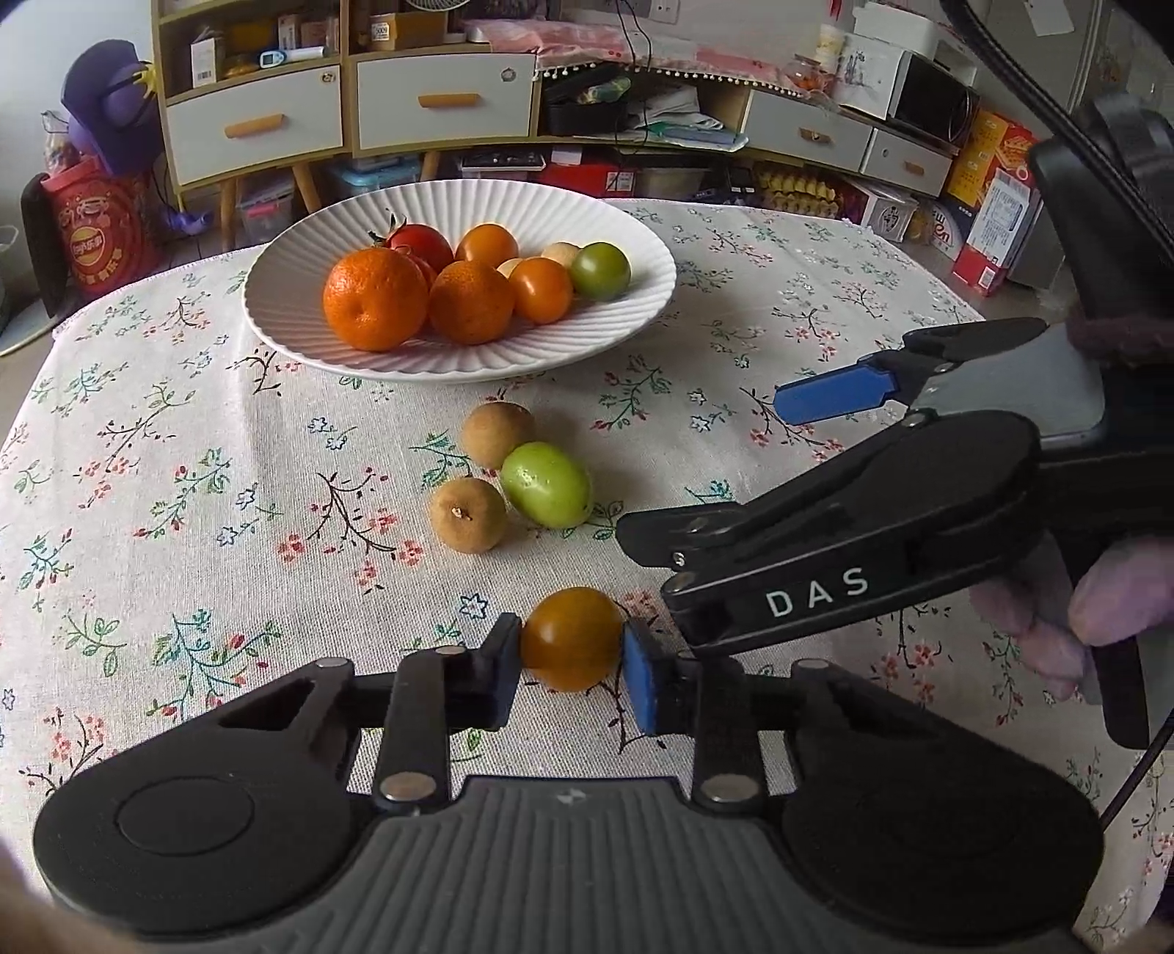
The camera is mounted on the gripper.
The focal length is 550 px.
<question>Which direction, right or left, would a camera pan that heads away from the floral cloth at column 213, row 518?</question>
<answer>right</answer>
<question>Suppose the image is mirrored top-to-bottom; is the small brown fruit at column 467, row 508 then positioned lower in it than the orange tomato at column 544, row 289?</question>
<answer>no</answer>
